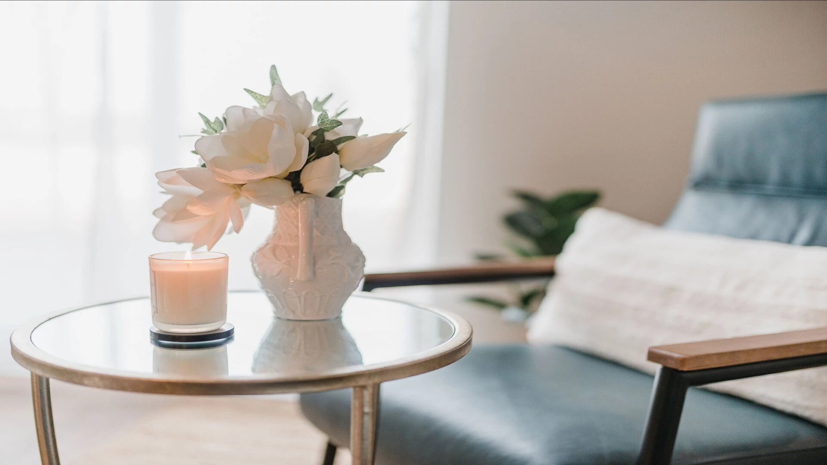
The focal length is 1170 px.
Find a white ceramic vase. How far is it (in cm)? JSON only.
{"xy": [309, 260], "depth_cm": 133.9}
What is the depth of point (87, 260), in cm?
215.7
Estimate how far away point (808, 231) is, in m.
1.677
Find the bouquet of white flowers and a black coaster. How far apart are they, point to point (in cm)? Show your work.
Bouquet of white flowers: at (265, 162), depth: about 128.7 cm
Black coaster: at (193, 338), depth: about 127.4 cm
Gap in the image plane: about 20.6 cm
Depth gap = 128.7 - 127.4 = 1.3 cm
Distance = sqrt(gap in the image plane^2 + depth gap^2) = sqrt(20.6^2 + 1.3^2) = 20.6 cm
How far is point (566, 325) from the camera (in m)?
1.837
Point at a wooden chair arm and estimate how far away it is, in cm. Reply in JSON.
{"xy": [465, 273], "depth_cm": 182.8}
